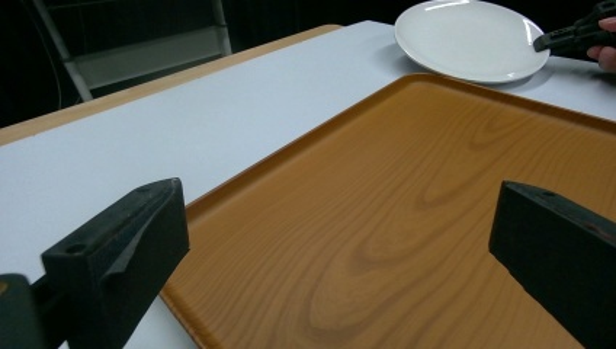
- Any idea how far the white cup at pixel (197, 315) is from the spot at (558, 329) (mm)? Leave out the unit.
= not visible
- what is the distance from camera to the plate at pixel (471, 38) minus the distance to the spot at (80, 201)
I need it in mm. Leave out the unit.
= 201
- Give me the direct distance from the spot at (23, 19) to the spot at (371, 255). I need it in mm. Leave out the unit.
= 1725
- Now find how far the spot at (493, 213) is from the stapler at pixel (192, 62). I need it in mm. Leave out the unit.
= not in view
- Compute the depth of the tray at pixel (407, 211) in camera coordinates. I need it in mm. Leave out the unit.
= 234
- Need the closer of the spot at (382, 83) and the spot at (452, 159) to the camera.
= spot at (452, 159)
